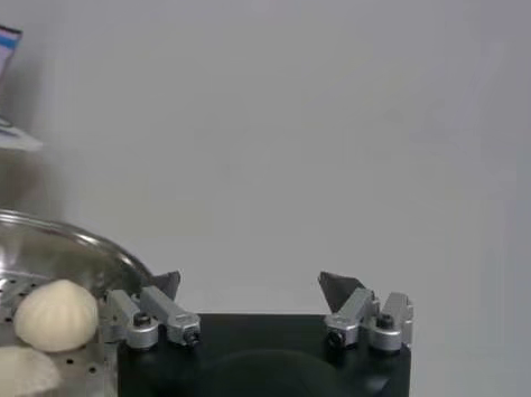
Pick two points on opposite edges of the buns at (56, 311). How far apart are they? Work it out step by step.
Real size ≈ 6.6 cm
Opposite edges: (56, 281), (56, 351)
Size in the image = 351 − 281 = 70 px
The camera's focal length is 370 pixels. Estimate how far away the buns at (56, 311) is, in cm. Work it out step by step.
Depth = focal length × real size ÷ size in the image = 370 × 6.6 ÷ 70 = 34.9 cm
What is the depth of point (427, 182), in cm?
41.8
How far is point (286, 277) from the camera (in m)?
0.52
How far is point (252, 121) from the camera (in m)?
0.58
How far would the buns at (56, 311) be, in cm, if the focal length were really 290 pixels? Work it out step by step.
Depth = focal length × real size ÷ size in the image = 290 × 6.6 ÷ 70 = 27.3 cm
